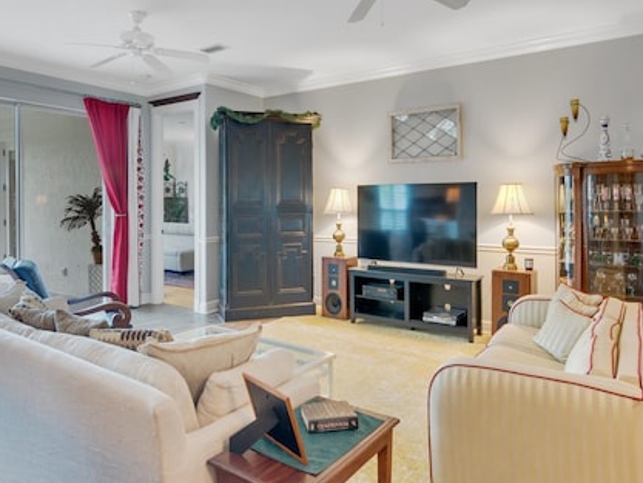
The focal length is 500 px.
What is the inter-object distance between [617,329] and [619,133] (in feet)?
7.90

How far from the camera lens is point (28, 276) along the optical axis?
11.6 ft

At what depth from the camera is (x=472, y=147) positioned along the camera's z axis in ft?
16.3

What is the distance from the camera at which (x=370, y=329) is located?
202 inches

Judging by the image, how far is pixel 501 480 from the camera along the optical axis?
217 cm

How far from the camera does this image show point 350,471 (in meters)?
1.64

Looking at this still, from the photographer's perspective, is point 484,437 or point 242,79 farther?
point 242,79

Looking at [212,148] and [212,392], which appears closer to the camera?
[212,392]

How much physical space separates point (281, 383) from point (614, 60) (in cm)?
400

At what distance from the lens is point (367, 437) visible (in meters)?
1.74

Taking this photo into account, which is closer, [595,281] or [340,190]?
[595,281]

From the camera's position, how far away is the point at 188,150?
9153 mm

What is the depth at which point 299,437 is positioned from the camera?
1.55 metres

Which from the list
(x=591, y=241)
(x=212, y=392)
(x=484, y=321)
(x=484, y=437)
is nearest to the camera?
(x=212, y=392)

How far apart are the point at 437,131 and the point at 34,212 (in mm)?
4276

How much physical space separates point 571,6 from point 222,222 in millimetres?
3743

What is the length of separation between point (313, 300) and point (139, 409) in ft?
14.6

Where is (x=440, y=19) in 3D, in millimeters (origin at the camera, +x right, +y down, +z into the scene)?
(946, -1787, 3964)

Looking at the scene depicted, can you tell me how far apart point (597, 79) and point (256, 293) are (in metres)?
3.84

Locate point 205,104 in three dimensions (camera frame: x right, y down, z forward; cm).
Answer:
(-133, -158, 557)

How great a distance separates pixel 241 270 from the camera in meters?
5.50

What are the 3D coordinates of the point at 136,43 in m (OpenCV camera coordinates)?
(-1.41, -1.50, 3.62)

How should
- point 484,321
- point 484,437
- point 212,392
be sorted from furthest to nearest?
point 484,321, point 484,437, point 212,392
